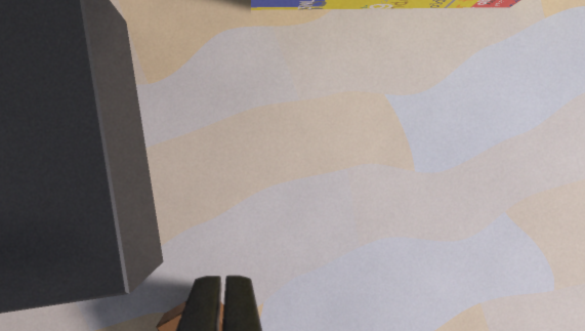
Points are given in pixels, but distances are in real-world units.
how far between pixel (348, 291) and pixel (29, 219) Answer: 120 mm
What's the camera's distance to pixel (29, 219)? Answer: 146 mm
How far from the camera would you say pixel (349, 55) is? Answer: 217 mm
